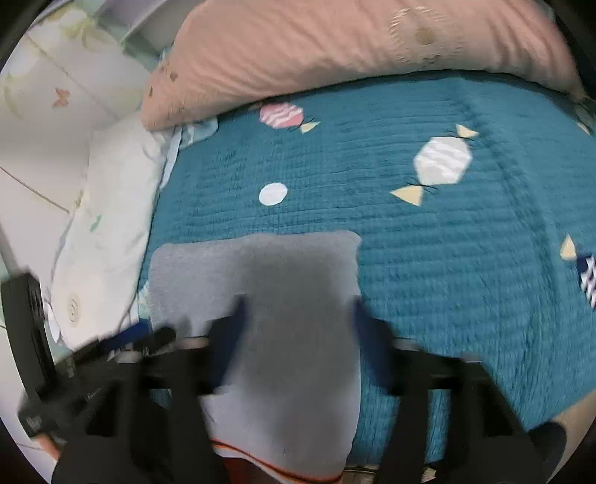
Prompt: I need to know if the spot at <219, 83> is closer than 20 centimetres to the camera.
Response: No.

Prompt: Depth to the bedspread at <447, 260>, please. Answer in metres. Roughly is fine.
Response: 0.21 metres.

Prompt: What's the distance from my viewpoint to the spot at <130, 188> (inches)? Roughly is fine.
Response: 16 inches.

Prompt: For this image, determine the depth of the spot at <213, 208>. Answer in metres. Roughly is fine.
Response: 0.37 metres.

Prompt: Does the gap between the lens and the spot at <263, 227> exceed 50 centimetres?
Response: No.

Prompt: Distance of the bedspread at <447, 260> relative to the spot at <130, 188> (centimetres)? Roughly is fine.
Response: 59 centimetres.

